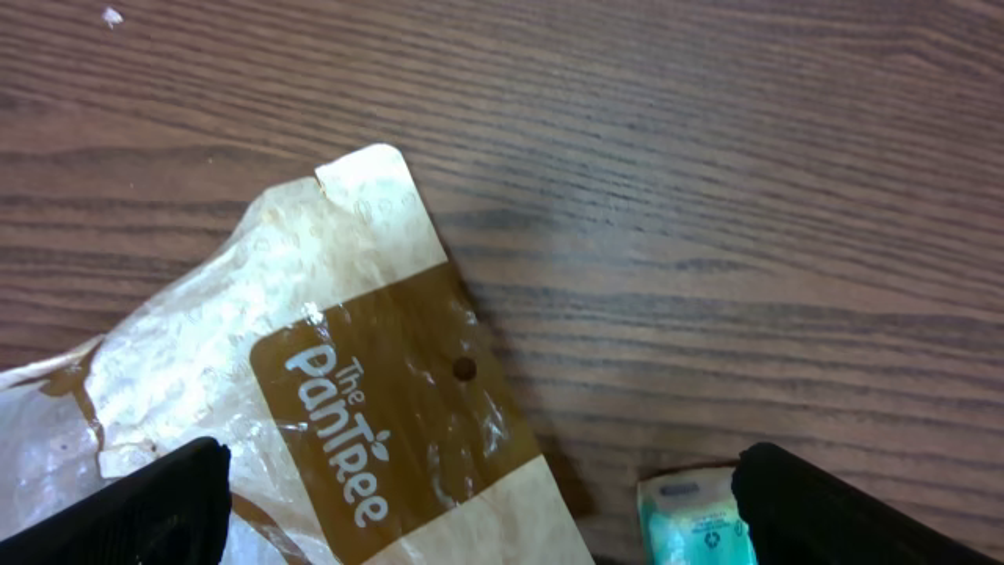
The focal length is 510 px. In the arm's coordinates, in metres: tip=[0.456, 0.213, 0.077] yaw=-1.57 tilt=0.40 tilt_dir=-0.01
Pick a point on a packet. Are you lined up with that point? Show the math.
Packet: at (305, 353)
Spot straight below the gripper: (496, 384)
Error right in the image ≈ -0.055 m
Error up in the image ≈ 0.011 m
Image right, in the arm's axes = (cos(yaw), sin(yaw)) = (cos(-1.57), sin(-1.57)) = (0.001, -1.000)
Image up, in the arm's axes = (-sin(yaw), cos(yaw)) = (1.000, 0.001)
Move = error right · image right + error up · image up = -0.055 · (0.001, -1.000) + 0.011 · (1.000, 0.001) = (0.011, 0.055) m
Target = tip + move = (0.456, 0.213) + (0.011, 0.055) = (0.467, 0.268) m
Length of the move = √(0.011² + 0.055²) = 0.056 m
Lined up (within 0.02 m)? 0.056 ≥ 0.02, so no
